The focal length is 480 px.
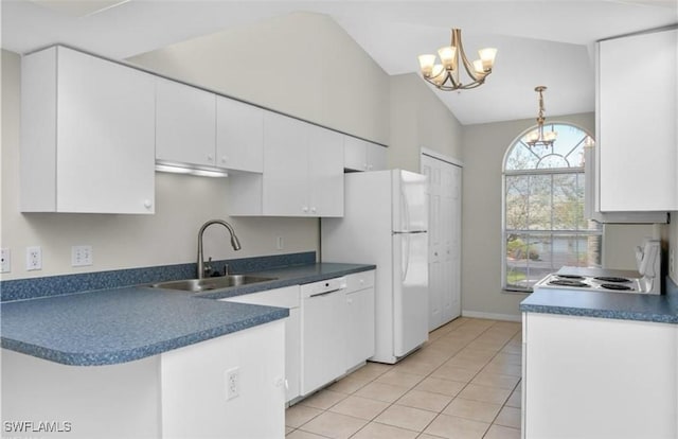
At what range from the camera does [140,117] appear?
2539 millimetres

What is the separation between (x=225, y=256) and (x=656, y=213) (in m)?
2.72

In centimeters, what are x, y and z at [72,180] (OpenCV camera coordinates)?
(-124, -18, 225)

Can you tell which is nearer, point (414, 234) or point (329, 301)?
point (329, 301)

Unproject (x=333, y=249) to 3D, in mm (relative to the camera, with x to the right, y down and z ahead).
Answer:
(-56, 288, 4598)

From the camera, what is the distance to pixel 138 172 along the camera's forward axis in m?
2.53

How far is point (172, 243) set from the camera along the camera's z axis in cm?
310

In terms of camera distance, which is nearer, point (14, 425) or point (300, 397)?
point (14, 425)

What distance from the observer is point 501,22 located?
2150 millimetres

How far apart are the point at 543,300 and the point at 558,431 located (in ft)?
1.99

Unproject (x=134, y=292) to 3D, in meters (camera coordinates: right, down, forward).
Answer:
(-1.12, 0.40, 2.63)

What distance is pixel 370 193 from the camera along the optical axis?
4.43 m

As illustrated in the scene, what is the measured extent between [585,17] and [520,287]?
16.1 feet

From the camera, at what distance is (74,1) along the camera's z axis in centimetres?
178

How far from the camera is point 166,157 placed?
2689 mm

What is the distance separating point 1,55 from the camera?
228cm

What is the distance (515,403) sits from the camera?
11.4 ft

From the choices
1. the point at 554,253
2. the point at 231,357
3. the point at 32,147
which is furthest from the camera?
the point at 554,253

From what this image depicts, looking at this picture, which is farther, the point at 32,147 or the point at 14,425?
the point at 32,147

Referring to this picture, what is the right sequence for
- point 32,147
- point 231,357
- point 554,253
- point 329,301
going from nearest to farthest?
point 231,357, point 32,147, point 329,301, point 554,253

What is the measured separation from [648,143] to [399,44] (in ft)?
10.3

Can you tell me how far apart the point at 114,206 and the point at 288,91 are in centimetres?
202

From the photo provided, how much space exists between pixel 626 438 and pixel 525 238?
15.0ft
